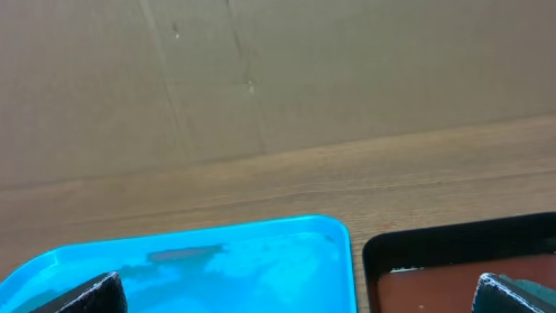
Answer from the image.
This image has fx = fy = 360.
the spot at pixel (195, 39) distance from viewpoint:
23.7 in.
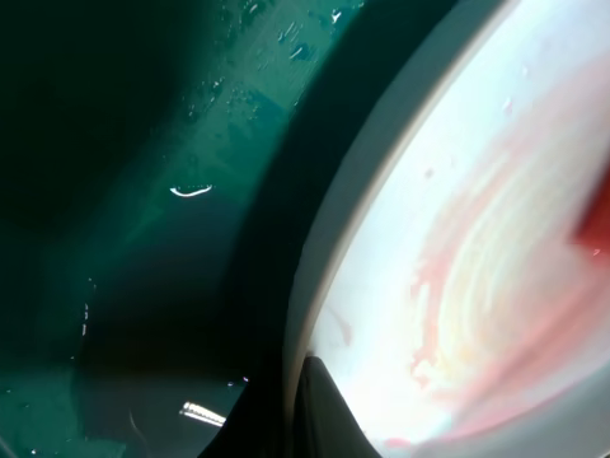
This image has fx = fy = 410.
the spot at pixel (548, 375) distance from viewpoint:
5.7 in.
